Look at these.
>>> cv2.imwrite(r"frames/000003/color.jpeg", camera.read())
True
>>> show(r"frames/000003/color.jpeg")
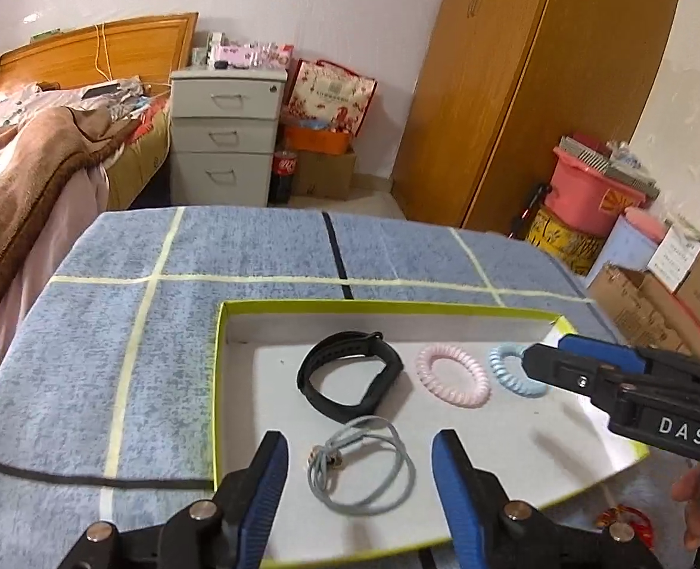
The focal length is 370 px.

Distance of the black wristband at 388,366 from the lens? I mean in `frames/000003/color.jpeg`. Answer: Approximately 8.5 inches.
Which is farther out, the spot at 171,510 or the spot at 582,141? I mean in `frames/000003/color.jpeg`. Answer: The spot at 582,141.
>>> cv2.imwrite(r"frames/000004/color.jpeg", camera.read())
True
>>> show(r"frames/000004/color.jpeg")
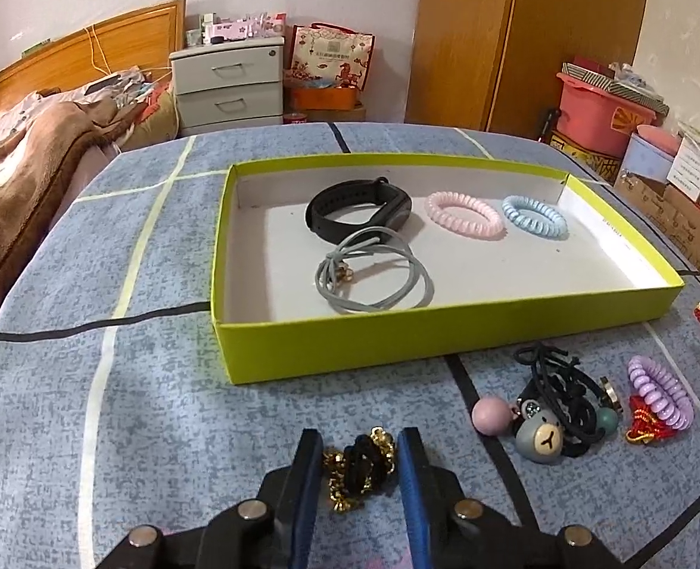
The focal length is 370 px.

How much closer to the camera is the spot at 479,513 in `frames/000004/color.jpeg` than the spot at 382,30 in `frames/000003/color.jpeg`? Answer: 52.9 inches.
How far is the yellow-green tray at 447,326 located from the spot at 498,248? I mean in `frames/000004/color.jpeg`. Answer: Approximately 4.3 inches.
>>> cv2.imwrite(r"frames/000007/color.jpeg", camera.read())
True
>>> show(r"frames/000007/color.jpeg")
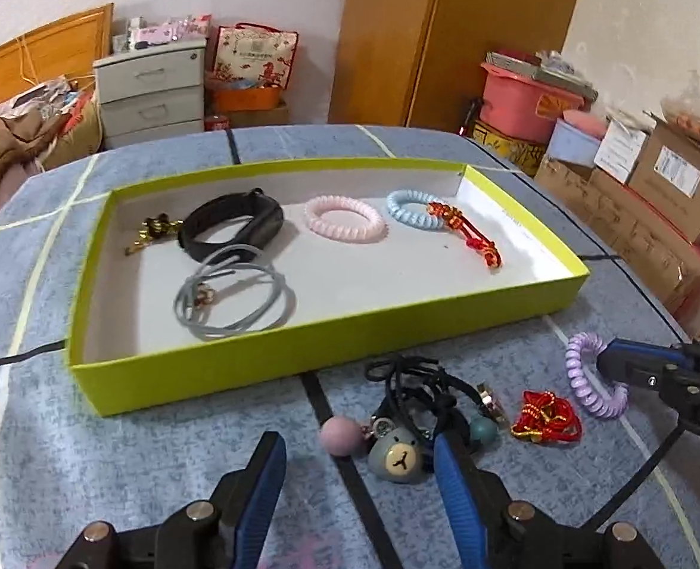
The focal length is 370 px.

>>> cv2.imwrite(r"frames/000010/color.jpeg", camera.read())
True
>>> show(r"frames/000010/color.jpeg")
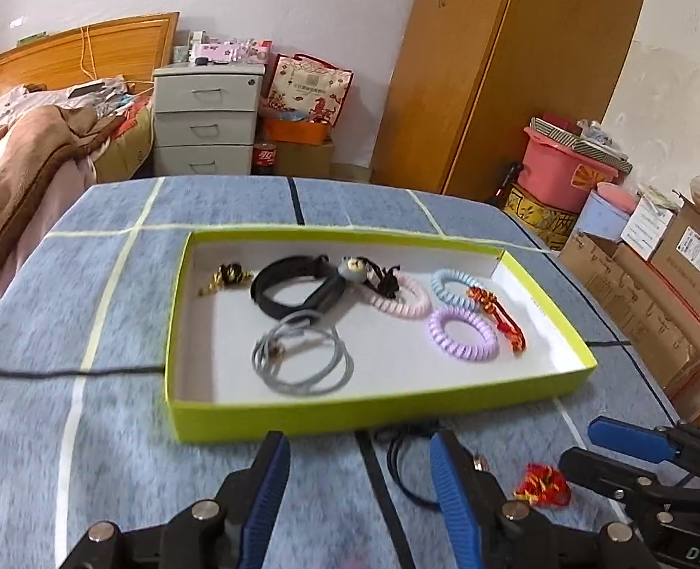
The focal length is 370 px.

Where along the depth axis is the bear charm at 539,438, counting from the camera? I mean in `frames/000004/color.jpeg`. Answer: Approximately 4.4 inches.
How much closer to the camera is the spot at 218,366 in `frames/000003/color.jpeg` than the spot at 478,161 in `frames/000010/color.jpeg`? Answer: 36.7 inches.
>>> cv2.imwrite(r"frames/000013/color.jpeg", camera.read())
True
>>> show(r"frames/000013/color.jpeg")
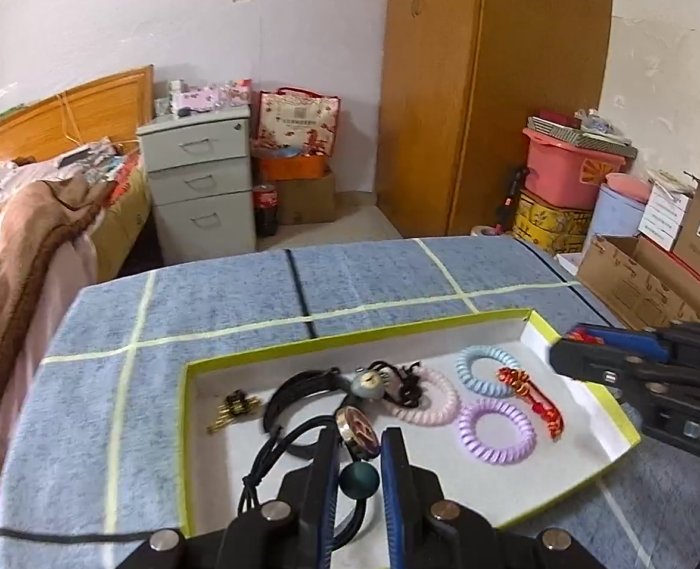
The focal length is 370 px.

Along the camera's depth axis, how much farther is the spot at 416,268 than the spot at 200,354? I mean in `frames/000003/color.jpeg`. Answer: Approximately 5.2 inches.
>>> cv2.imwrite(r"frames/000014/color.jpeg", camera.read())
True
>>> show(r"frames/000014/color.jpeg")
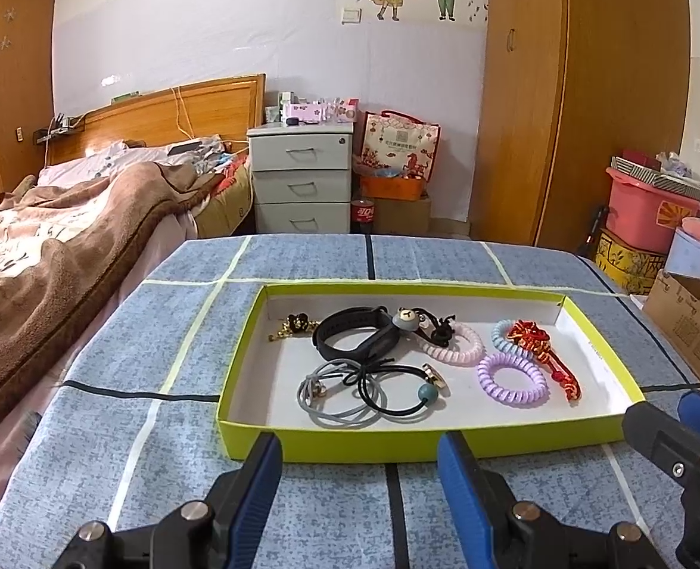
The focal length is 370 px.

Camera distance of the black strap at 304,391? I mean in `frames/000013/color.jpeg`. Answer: Approximately 9.2 inches.
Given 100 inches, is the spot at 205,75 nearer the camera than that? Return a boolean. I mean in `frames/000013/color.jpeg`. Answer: True
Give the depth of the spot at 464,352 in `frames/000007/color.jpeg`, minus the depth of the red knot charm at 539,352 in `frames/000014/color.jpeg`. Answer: -3.1 inches.
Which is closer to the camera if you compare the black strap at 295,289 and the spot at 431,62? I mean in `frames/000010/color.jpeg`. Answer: The black strap at 295,289.
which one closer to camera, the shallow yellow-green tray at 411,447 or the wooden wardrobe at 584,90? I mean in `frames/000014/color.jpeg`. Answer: The shallow yellow-green tray.
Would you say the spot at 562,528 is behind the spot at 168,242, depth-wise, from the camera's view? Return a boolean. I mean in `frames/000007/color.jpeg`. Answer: False
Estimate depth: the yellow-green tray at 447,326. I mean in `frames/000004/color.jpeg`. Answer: Approximately 5.4 inches.
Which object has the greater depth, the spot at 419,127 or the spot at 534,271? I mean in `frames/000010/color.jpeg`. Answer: The spot at 419,127.
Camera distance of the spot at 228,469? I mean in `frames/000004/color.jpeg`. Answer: Approximately 4.3 inches.
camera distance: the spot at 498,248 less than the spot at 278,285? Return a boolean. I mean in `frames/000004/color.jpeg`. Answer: False
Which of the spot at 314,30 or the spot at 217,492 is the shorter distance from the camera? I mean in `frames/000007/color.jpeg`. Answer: The spot at 217,492.
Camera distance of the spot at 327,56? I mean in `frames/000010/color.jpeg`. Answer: Approximately 59.6 inches.
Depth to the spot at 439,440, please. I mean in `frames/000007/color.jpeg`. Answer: Approximately 4.2 inches.
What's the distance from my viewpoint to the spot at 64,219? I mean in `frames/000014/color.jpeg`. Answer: Approximately 35.4 inches.
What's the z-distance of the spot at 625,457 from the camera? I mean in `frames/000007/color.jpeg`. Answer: Approximately 5.3 inches.
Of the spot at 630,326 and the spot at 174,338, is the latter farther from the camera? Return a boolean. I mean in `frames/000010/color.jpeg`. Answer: False
